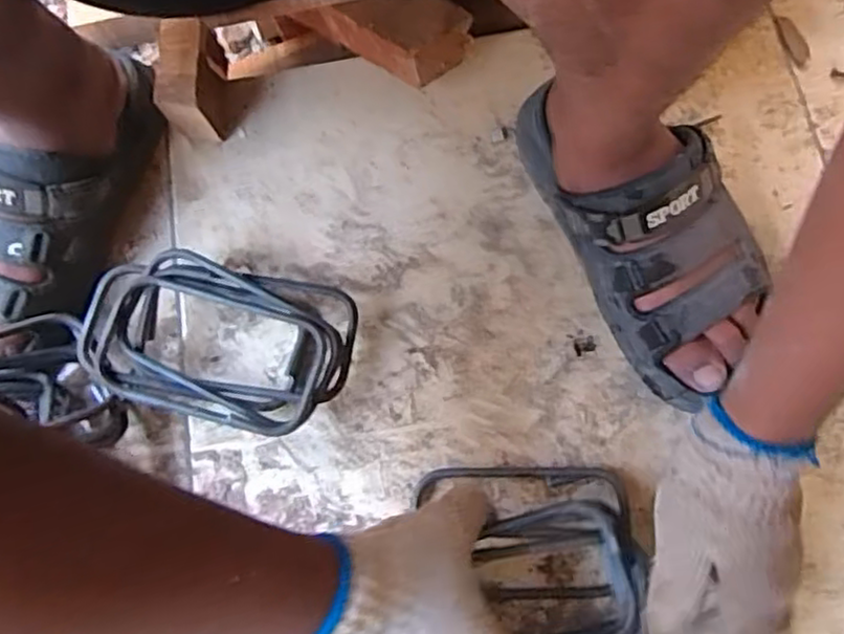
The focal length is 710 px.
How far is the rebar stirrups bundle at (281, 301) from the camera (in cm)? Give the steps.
Edge pixels: (88, 309), (349, 373)
Physical size ≈ 18.6 cm
Apparent size = √((349 - 88)² + (373 - 309)²) = 269 px
Depth = focal length · physical size / apparent size = 710 · 18.6 / 269 = 49.1 cm
